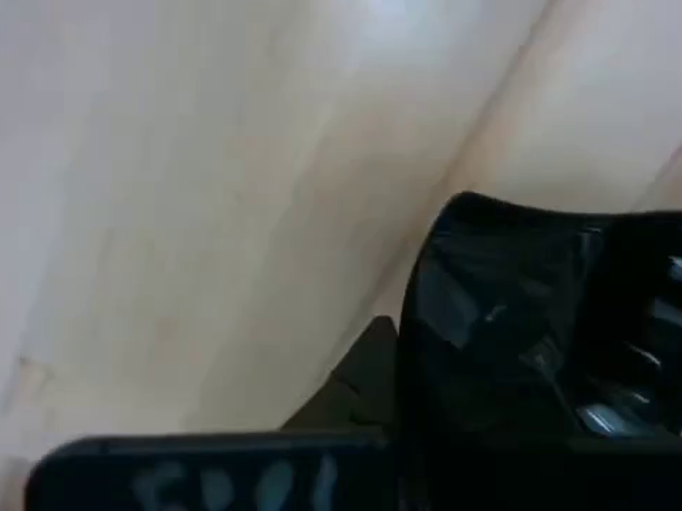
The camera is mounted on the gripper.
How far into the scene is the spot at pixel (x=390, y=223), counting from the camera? 11.8cm
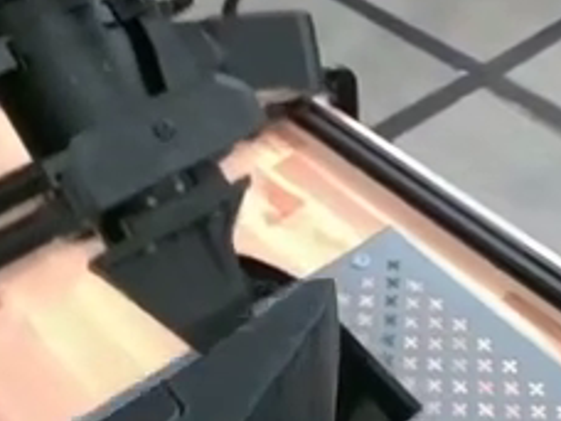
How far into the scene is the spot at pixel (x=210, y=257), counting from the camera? 29.6cm
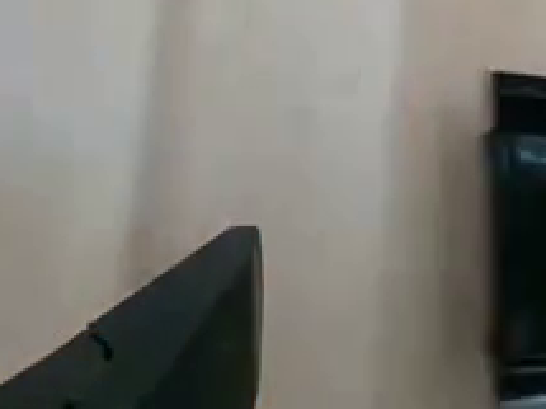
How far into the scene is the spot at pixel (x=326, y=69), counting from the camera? 15.2cm
